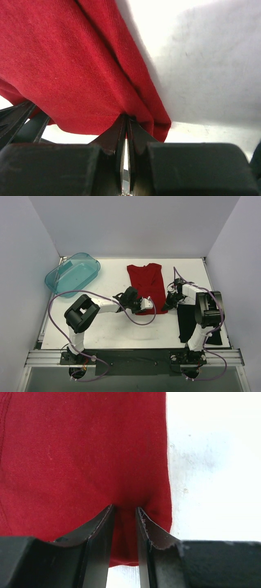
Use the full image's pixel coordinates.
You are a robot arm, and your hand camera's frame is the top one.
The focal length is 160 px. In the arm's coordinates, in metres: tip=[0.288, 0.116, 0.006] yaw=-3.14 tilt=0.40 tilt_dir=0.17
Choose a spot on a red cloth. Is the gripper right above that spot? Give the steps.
Red cloth: pixel (73, 69)
Going straight down, the gripper lands at: (127, 116)
Offset right in the image ≈ -0.041 m
Offset up in the image ≈ 0.047 m
Image right, in the arm's axes = (cos(yaw), sin(yaw)) = (cos(-3.14), sin(-3.14)) = (-1.000, -0.002)
Image up, in the arm's axes = (-sin(yaw), cos(yaw)) = (0.002, -1.000)
Move = offset right × image right + offset up × image up = -0.041 × (-1.000, -0.002) + 0.047 × (0.002, -1.000) = (0.041, -0.047) m
Goal = tip + move = (0.288, 0.116) + (0.041, -0.047) = (0.329, 0.069) m
Length of the move = √(0.041² + (-0.047)²) = 0.062 m
Lined up (within 0.02 m)? 0.062 ≥ 0.02, so no
